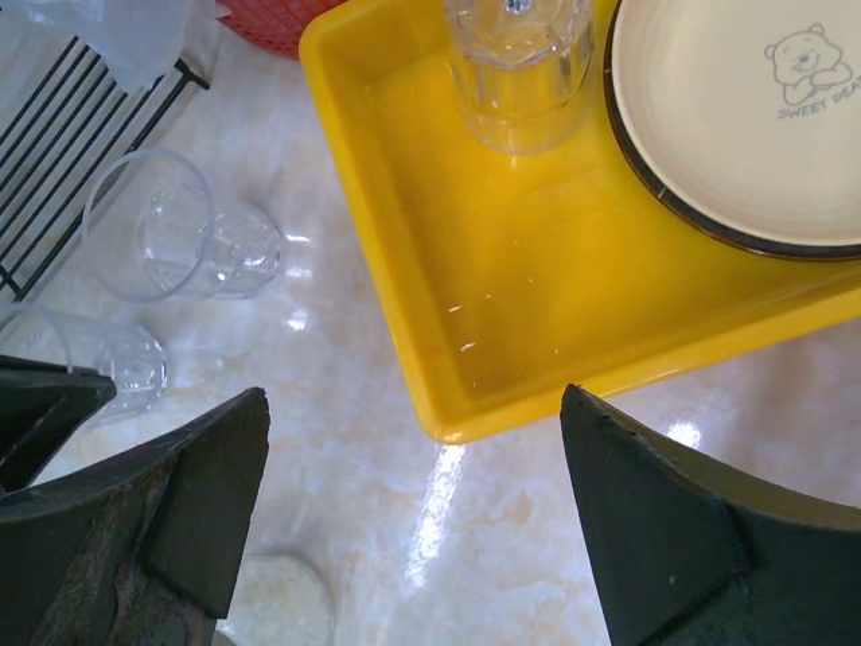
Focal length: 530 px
* **the yellow tray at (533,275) fingertip range:** 0.19 m
* **the plate at (733,94) side-to-side offset from the jaws:** Right by 0.17 m
* **the plate at (733,94) forward separation from the fingertips along the gripper's pointing direction:** 0.20 m
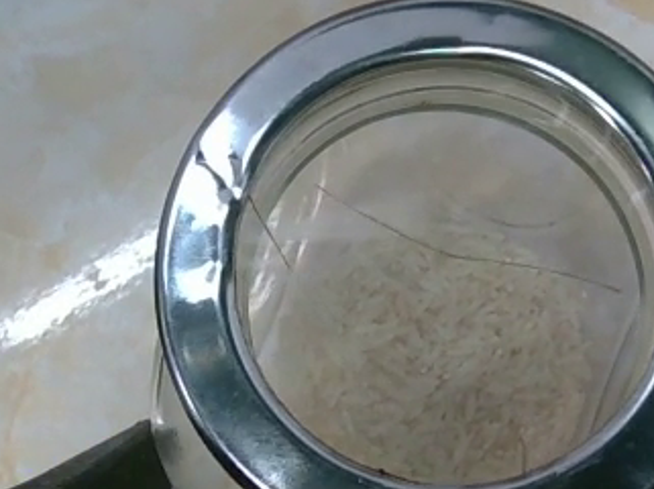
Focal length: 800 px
* **the jar fingertip range:** 0.05 m
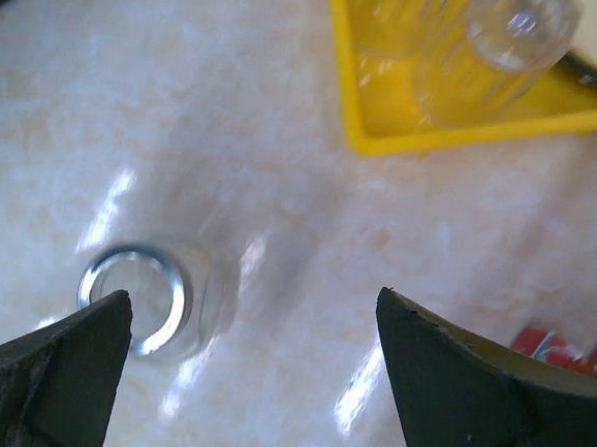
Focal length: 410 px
* **the yellow tray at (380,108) fingertip range:** 0.25 m
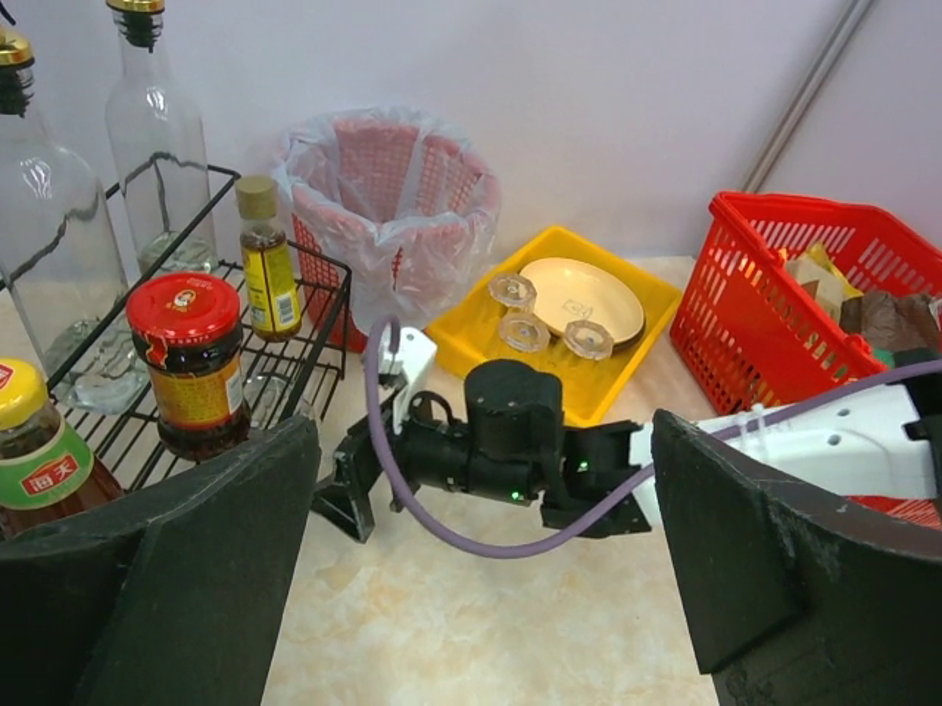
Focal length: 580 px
* **the red lid fingertip range:** 0.29 m
